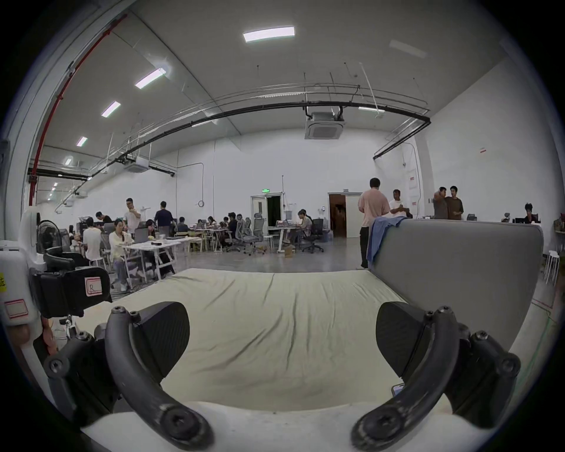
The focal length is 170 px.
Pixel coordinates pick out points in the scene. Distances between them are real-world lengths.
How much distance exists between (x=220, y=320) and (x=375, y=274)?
1.268m

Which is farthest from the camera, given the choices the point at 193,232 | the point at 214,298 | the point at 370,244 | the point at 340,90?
the point at 193,232

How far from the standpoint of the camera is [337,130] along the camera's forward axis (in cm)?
384.5

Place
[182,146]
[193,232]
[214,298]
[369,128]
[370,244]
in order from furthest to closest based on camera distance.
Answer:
[182,146]
[369,128]
[193,232]
[370,244]
[214,298]

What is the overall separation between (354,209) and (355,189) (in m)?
0.971

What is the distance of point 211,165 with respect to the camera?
7788mm

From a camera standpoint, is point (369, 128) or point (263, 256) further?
point (369, 128)

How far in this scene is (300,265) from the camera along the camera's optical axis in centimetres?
370.8

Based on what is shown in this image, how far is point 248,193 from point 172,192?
467.0 centimetres

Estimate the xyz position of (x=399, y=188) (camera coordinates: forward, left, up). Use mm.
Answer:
(6785, -5751, 1869)

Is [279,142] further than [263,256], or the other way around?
[279,142]

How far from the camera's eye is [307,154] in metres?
7.253

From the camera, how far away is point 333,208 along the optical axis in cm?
734.8

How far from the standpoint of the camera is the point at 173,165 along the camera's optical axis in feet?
26.332

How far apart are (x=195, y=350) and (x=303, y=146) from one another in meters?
8.073

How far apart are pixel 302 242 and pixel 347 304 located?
4036mm

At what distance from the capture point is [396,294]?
2.976 ft

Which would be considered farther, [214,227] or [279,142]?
[279,142]

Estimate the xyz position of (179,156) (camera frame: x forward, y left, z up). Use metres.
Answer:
(7.950, 5.921, 4.049)

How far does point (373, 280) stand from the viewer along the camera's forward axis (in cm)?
121.0

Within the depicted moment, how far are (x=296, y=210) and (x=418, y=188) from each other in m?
5.829

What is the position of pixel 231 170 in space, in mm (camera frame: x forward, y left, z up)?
(7697, 2510, 2724)

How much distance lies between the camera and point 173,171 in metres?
7.998
